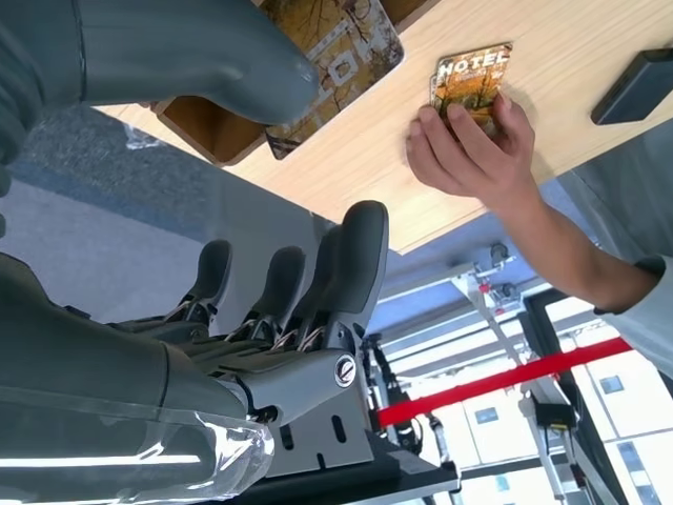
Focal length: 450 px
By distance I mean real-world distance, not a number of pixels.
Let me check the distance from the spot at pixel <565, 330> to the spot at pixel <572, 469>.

44.3 inches

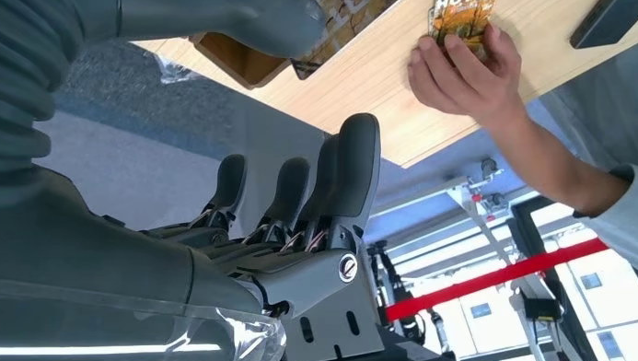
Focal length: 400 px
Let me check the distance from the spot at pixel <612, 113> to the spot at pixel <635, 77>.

2.2 inches

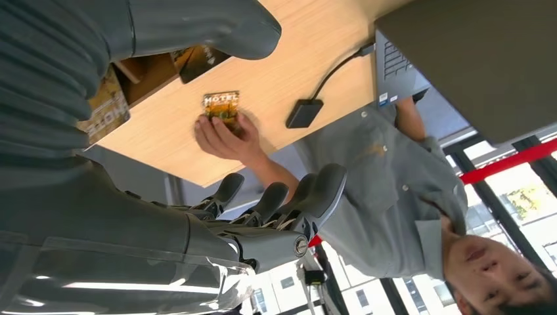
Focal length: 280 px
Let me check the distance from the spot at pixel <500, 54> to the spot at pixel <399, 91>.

12.2 inches

